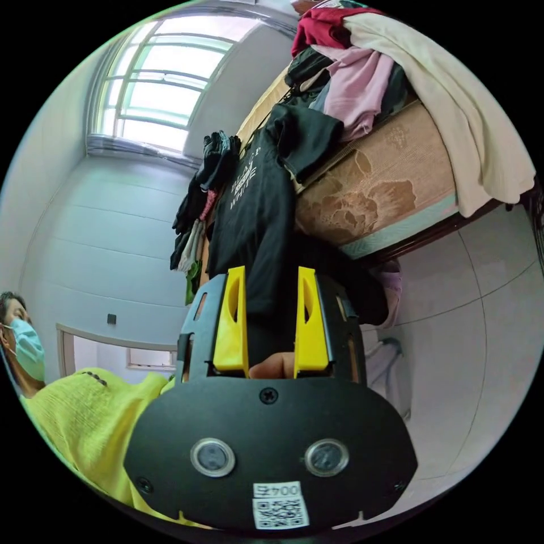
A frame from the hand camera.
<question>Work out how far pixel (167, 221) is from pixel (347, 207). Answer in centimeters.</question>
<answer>around 300.6 cm</answer>
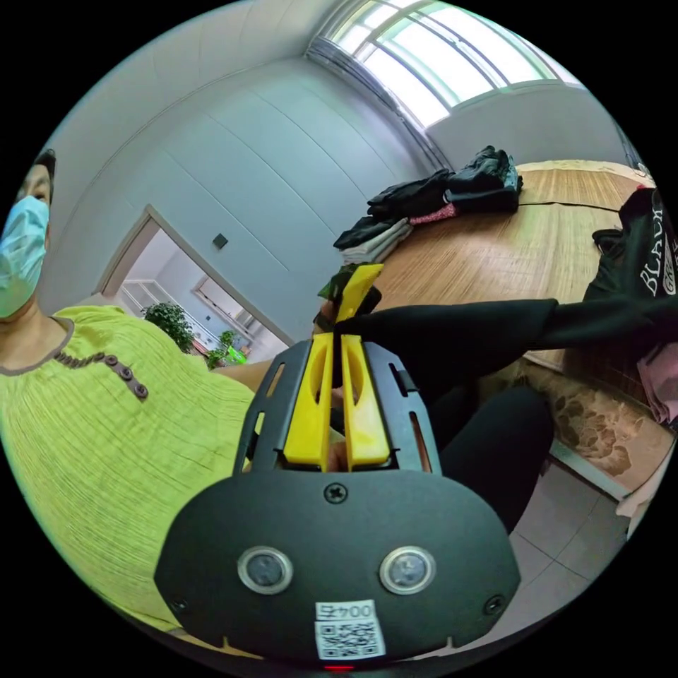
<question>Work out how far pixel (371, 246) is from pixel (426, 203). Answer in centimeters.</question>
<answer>around 51.0 cm</answer>
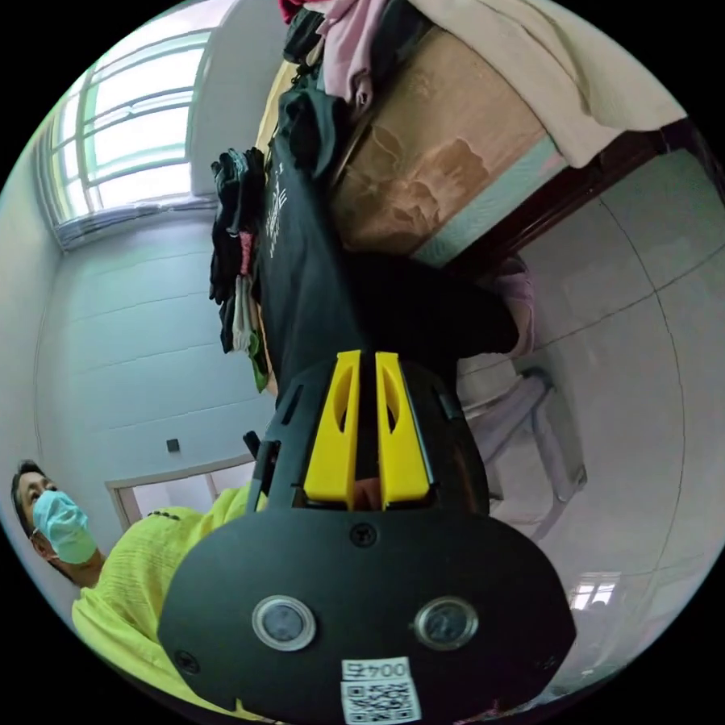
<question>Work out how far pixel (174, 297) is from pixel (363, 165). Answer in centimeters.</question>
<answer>around 307.7 cm</answer>
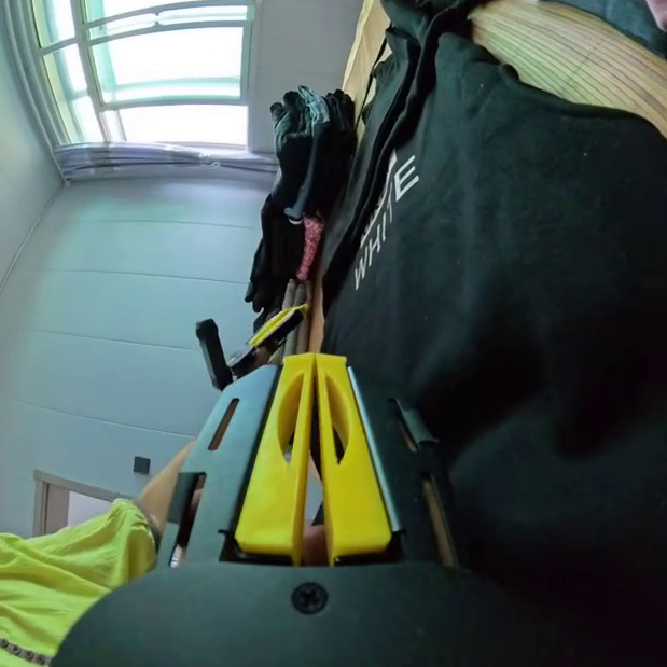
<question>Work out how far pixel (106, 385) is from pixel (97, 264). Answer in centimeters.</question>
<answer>around 137.3 cm</answer>
